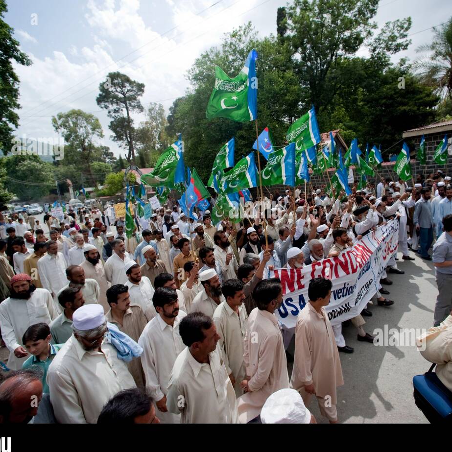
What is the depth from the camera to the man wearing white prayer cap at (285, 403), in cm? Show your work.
Edges: (259, 415), (311, 415)
Actual span across the view ≈ 29.7 cm
Span in the image = 311 - 259 = 52 px
Focal length ≈ 300 px
Depth = focal length · actual span / span in the image = 300 · 29.7 / 52 = 171.3 cm
